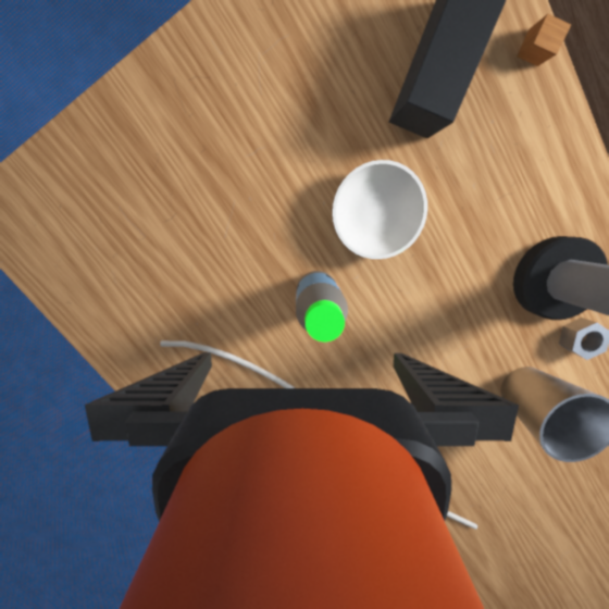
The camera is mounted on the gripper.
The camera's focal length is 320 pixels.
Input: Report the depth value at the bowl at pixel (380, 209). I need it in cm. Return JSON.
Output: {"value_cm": 33.2}
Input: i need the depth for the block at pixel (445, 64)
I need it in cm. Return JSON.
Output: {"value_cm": 25.4}
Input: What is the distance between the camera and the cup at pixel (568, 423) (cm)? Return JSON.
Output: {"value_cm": 35.4}
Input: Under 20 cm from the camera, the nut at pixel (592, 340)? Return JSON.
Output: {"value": false}
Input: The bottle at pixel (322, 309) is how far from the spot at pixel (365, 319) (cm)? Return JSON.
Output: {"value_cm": 13.6}
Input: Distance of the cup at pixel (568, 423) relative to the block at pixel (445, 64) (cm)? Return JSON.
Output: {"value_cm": 38.0}
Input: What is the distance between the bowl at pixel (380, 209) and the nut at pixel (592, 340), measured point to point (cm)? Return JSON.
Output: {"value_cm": 29.1}
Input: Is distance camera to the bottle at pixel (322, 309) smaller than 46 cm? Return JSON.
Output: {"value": true}
